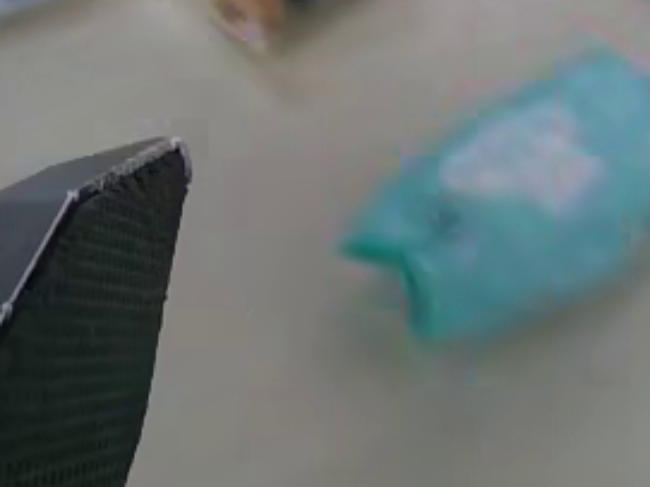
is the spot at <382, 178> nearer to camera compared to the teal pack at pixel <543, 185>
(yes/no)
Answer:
no
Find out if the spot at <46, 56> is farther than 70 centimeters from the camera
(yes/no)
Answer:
no
